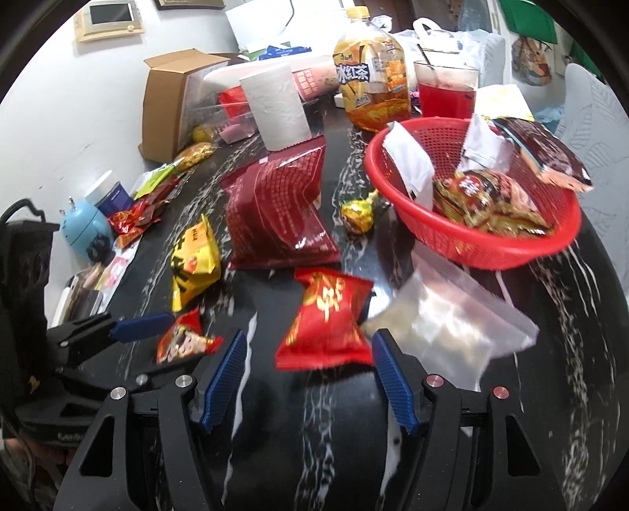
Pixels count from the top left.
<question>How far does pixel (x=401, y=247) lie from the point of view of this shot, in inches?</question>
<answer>Roughly 6.9 inches from the viewpoint.</answer>
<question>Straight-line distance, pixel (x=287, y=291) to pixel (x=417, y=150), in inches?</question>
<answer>Estimated: 5.8 inches.</answer>
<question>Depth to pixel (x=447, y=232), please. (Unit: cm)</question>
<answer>The camera is 10.5 centimetres from pixel (x=447, y=232).</answer>
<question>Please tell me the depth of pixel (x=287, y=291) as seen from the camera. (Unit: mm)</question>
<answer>Around 178 millimetres.</answer>
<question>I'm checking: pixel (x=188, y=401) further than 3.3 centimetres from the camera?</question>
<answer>Yes.</answer>
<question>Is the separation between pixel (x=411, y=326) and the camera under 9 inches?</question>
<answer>Yes.</answer>
